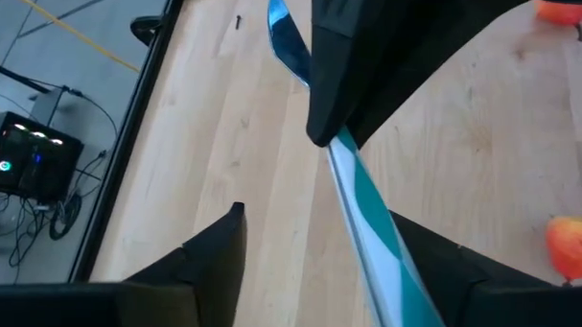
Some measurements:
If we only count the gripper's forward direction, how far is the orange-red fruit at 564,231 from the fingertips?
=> Close to 5.7 cm.
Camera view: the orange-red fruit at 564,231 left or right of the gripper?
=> Right, I think.
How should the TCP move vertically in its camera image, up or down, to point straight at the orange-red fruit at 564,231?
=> Camera frame says down.
